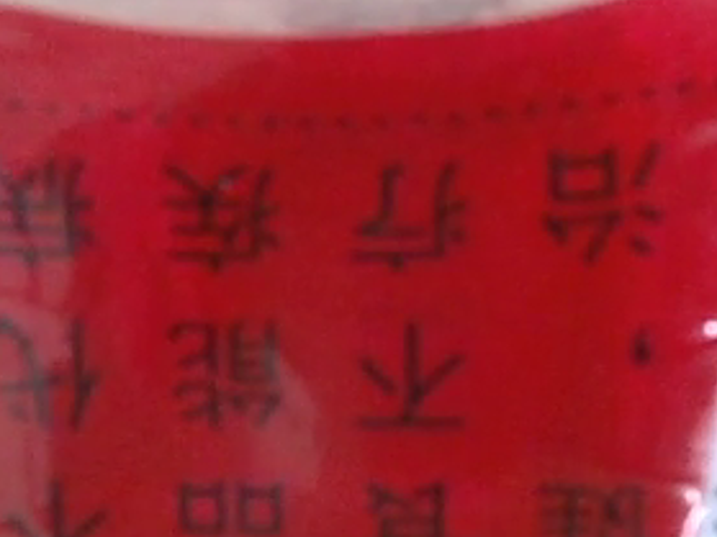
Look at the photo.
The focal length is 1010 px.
range to the red-labelled bottle seen at (355,450)	5 cm
lens-to-point (579,160) distance	5 cm
spatial distance point (368,253) to point (317,427)	1 cm
camera range to point (425,450)	5 cm
point (368,253) depth value	5 cm
point (391,188) distance to camera	5 cm
true distance point (391,188) to point (579,160)	1 cm
